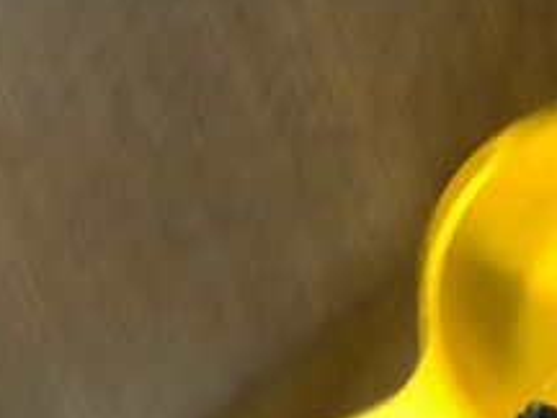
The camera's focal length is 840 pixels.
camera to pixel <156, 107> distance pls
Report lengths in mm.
Looks like 165 millimetres.

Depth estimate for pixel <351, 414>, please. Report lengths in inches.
Around 6.9 inches.

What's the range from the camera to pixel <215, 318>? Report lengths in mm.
That's 171 millimetres.

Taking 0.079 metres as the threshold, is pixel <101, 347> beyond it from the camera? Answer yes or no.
Yes.

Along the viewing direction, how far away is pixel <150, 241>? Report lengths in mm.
Pixel <150, 241> sits about 168 millimetres away.

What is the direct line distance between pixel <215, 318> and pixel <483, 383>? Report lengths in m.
About 0.054 metres, straight-line.

